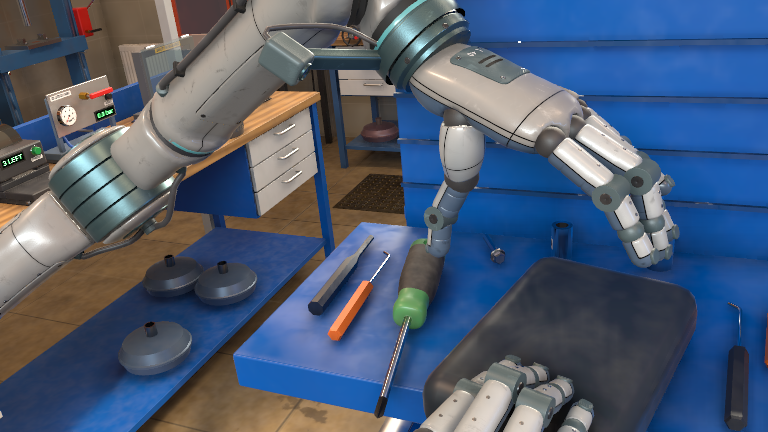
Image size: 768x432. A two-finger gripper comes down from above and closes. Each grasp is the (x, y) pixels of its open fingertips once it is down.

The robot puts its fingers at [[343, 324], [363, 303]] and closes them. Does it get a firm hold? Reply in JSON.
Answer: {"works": false, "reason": "too_narrow"}

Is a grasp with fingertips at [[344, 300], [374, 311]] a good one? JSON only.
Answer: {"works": true}

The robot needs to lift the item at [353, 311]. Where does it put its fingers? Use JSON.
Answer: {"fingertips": [[335, 311], [372, 316]]}

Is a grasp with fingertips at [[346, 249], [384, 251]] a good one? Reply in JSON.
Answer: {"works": false, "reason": "off_balance"}

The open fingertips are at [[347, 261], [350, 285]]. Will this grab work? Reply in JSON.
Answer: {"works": false, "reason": "slips"}

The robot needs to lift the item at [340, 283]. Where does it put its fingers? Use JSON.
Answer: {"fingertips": [[331, 272], [364, 276]]}

